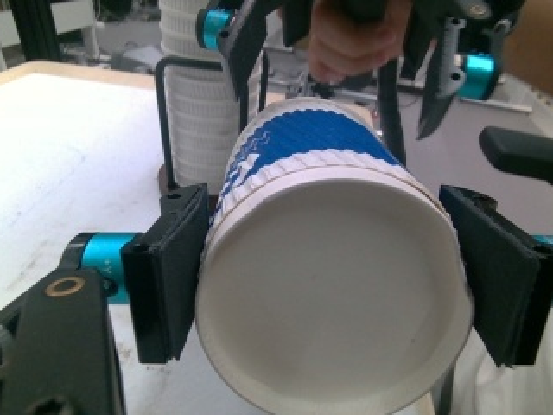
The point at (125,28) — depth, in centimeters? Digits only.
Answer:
326.7
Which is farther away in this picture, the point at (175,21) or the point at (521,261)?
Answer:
point at (175,21)
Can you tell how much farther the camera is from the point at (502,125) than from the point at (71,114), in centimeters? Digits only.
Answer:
188.2
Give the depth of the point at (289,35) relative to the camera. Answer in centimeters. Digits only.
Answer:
20.1
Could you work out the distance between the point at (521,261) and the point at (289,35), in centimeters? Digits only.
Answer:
17.3
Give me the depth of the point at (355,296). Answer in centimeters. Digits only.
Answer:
7.8
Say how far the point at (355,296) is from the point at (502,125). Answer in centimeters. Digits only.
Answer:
273.9
